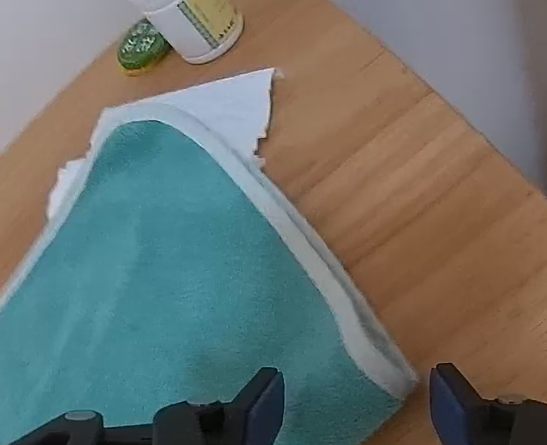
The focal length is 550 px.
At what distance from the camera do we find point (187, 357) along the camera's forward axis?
217 mm

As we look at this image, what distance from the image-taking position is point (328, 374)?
0.600ft

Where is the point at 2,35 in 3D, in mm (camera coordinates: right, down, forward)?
(-175, -118, 318)

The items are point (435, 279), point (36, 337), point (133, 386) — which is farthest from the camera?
point (36, 337)

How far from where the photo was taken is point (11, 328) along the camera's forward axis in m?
0.287

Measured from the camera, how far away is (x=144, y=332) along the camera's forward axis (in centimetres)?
23.5

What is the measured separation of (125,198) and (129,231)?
2.0 centimetres

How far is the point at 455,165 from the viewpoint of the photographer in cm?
20.5

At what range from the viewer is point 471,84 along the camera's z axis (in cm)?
56.9

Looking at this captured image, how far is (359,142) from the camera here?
0.233 metres

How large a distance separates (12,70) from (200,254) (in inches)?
8.31

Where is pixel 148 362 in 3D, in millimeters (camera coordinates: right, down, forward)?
(-53, 57, 226)

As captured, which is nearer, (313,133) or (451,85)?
(313,133)

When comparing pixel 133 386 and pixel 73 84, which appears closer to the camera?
pixel 133 386

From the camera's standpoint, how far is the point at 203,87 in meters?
0.287

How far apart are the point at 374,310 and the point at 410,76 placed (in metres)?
0.105

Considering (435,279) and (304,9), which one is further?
(304,9)

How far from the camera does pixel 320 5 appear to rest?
0.287 m

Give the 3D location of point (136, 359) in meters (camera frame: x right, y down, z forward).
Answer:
(-0.059, 0.056, 0.230)

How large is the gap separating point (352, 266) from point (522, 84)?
503mm

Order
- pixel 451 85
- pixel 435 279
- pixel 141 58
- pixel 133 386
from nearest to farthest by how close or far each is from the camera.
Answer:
pixel 435 279 → pixel 133 386 → pixel 141 58 → pixel 451 85

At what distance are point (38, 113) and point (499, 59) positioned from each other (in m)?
0.456

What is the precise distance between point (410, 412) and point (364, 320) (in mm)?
34
